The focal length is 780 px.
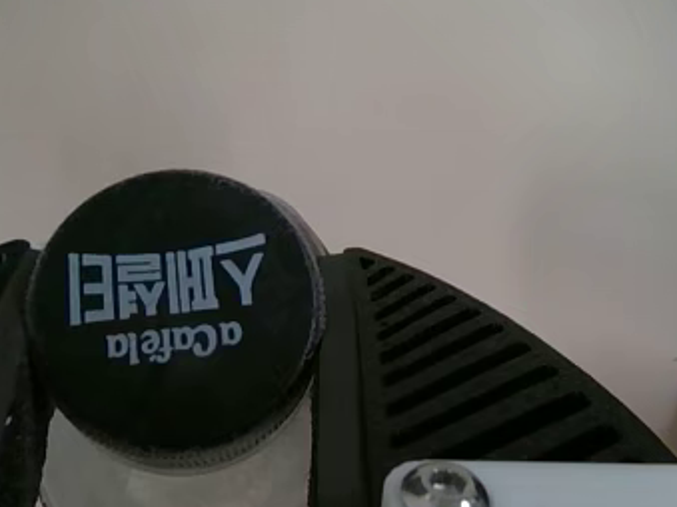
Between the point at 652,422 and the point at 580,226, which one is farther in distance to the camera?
the point at 580,226

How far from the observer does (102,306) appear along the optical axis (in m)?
0.10

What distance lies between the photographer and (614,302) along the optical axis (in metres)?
0.32

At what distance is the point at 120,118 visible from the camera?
323 mm

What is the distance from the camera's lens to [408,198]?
1.059 feet

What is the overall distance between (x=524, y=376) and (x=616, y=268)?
242mm

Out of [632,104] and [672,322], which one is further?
[632,104]

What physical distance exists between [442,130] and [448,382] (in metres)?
0.25

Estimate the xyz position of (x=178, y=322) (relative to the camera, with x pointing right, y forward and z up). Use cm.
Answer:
(-2.1, 10.1, -0.9)

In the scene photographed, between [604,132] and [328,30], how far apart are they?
0.13 meters

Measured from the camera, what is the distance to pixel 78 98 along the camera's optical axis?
325mm

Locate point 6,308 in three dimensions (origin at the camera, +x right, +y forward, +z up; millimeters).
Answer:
(-45, 103, -8)

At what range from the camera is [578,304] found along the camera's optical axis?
0.32 m

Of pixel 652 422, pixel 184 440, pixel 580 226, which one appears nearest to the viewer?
pixel 184 440

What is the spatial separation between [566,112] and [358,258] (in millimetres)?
248

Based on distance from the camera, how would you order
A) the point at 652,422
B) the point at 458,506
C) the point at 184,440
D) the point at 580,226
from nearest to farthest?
1. the point at 458,506
2. the point at 184,440
3. the point at 652,422
4. the point at 580,226

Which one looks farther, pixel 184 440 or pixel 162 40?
pixel 162 40

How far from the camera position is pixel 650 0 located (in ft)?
1.21

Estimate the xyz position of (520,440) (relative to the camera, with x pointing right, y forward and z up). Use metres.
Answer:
(0.019, 0.087, -0.020)

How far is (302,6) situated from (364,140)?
0.240 feet

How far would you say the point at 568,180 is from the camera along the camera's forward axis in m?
0.33

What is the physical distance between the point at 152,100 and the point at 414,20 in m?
0.12

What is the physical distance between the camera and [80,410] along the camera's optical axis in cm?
9.7
